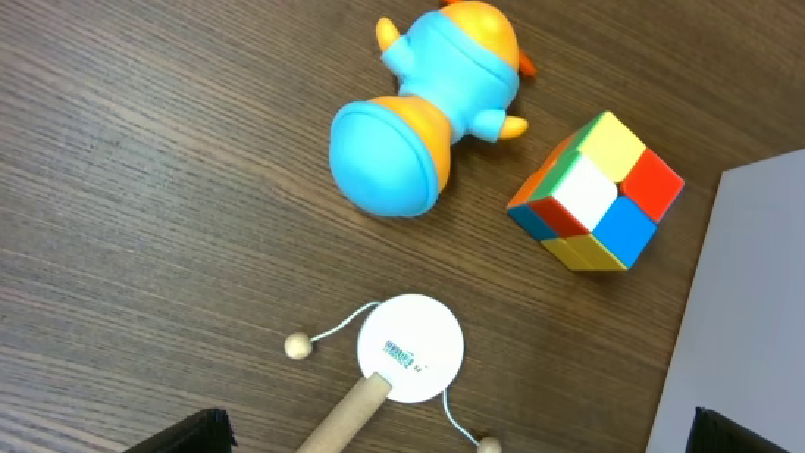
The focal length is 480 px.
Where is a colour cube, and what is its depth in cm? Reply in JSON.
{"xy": [589, 205], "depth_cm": 20.2}
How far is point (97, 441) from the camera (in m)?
0.195
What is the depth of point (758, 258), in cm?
23.5
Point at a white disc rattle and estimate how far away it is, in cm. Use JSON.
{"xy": [410, 341], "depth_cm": 22.1}
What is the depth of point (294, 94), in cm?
22.1
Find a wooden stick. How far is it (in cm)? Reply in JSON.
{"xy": [365, 397], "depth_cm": 21.0}
